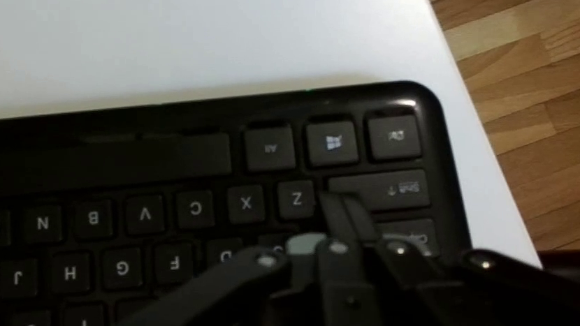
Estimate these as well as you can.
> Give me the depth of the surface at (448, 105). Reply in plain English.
The estimated depth of the surface at (448, 105) from the camera is 22 centimeters.
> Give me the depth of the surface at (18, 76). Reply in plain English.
The estimated depth of the surface at (18, 76) from the camera is 21 centimeters.
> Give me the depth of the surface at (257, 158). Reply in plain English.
The estimated depth of the surface at (257, 158) from the camera is 20 centimeters.
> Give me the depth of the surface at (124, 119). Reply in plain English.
The estimated depth of the surface at (124, 119) from the camera is 20 centimeters.
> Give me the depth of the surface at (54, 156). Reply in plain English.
The estimated depth of the surface at (54, 156) from the camera is 19 centimeters.
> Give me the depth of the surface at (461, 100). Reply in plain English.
The estimated depth of the surface at (461, 100) from the camera is 22 centimeters.
